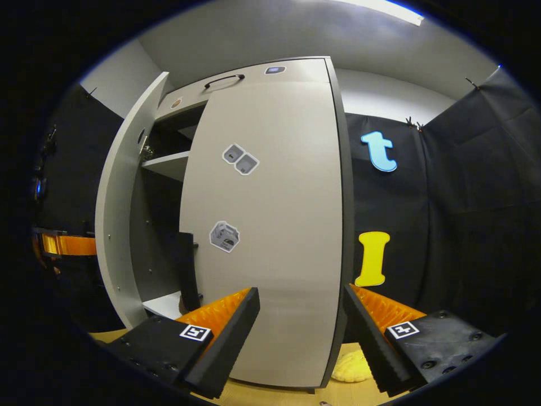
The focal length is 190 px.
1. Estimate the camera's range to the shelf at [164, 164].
42.4 cm.
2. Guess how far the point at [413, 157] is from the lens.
73.7 cm.
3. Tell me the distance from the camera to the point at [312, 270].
22.9 cm.
